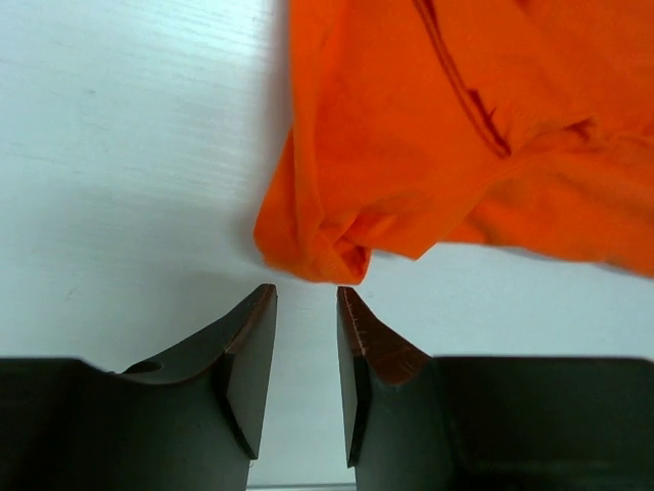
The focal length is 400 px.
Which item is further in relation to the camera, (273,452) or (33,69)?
(273,452)

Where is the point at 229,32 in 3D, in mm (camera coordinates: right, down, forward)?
(-37, -90, 165)

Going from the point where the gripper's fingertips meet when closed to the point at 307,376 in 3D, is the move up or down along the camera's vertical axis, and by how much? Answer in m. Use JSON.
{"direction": "down", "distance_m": 0.056}

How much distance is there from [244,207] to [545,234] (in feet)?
0.560

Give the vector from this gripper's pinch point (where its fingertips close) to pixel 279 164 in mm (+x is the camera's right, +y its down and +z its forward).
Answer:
(-12, -54, 27)

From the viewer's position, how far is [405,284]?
224mm

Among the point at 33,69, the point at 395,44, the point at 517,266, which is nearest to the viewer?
the point at 33,69

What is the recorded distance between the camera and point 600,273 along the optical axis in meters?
0.255

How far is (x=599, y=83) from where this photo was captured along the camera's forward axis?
0.210 metres

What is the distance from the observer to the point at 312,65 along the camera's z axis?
16.3 cm

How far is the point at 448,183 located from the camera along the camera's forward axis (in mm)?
199

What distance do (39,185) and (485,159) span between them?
20.9 cm

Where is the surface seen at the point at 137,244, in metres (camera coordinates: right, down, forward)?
(-0.084, -0.002, 0.184)

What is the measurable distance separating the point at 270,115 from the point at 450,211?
0.324 feet

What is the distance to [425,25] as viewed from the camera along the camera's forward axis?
0.179 m

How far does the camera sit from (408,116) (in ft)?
0.626

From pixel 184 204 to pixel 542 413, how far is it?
17.4cm

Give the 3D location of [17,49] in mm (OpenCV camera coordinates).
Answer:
(-115, -76, 152)

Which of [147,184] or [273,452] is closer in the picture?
[147,184]

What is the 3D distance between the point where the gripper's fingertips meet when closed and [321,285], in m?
0.063

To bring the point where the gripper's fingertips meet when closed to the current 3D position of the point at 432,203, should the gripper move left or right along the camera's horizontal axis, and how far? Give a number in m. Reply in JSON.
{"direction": "right", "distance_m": 0.061}

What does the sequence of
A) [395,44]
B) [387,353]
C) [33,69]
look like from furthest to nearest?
[395,44]
[33,69]
[387,353]

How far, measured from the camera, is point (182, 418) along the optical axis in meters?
0.053

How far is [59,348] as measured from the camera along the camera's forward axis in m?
0.191

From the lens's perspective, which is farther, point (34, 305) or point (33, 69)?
point (34, 305)

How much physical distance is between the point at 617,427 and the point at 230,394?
0.063 m

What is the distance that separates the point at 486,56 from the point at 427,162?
5.7 centimetres
